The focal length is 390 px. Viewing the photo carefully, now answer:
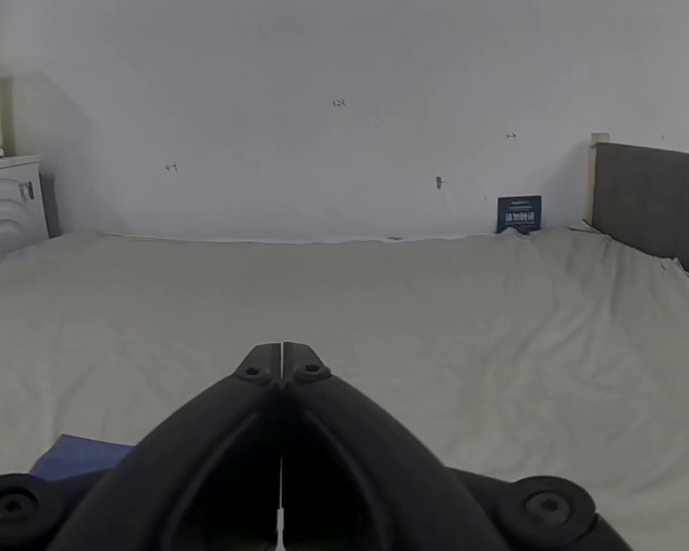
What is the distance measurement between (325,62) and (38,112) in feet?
4.36

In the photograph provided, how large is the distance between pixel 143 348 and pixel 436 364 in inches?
20.18

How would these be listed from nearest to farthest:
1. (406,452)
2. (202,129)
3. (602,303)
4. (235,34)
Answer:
(406,452), (602,303), (235,34), (202,129)

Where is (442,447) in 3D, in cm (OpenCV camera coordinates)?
(13.1, 22.7, 48.1)

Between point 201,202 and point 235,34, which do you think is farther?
point 201,202

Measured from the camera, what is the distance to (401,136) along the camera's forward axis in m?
1.27

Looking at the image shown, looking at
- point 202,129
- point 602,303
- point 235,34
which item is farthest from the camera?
point 202,129

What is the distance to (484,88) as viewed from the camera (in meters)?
1.20

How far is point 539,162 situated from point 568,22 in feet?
1.79

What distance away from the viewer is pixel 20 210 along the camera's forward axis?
45.37 inches

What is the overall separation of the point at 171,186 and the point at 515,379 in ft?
4.32

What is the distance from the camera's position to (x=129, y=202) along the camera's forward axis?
1.40 metres

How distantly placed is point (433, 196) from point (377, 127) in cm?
31.6

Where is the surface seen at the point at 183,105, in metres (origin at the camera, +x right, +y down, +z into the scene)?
(-0.591, -0.616, 1.250)

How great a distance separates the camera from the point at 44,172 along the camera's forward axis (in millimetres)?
1370

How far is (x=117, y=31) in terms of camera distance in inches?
44.72

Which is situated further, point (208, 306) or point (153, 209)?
point (153, 209)

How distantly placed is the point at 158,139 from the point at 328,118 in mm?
662

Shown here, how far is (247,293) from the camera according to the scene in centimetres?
90.1

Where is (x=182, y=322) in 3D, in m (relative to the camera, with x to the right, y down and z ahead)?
(-0.323, 0.107, 0.748)

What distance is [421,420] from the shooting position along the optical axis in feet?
1.73

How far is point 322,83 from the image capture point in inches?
47.74

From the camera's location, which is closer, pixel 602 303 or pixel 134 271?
pixel 602 303
